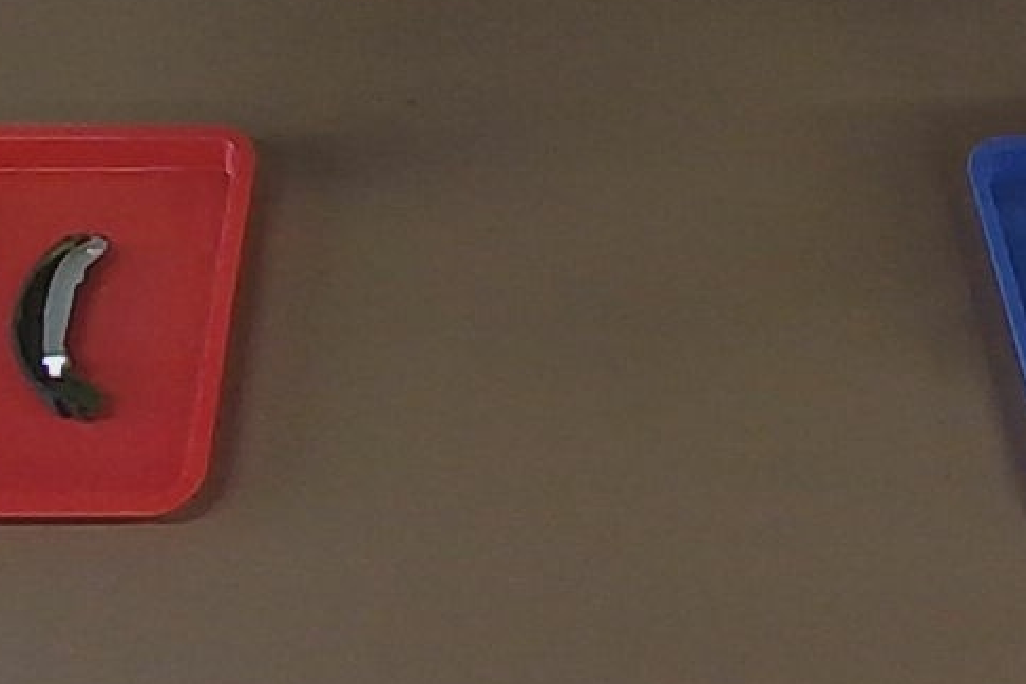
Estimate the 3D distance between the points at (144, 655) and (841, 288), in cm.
57.2
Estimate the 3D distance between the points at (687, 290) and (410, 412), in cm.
23.5
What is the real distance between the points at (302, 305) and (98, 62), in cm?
32.2
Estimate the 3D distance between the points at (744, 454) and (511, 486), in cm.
17.0
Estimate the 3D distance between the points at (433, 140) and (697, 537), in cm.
40.4
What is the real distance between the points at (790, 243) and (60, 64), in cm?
65.4
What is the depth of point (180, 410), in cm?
94.5
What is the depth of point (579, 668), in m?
0.855
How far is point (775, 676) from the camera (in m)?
0.854
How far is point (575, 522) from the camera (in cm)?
91.0
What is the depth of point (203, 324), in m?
0.982
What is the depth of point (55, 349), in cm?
95.5
